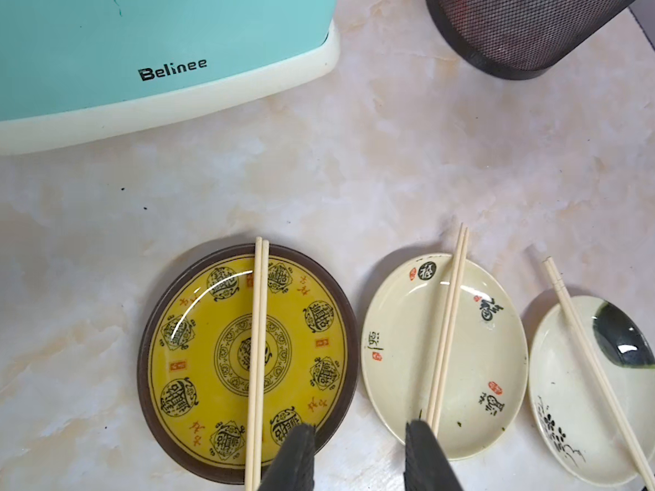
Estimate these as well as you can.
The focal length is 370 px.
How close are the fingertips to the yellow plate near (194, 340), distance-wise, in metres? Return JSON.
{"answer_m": 0.206}
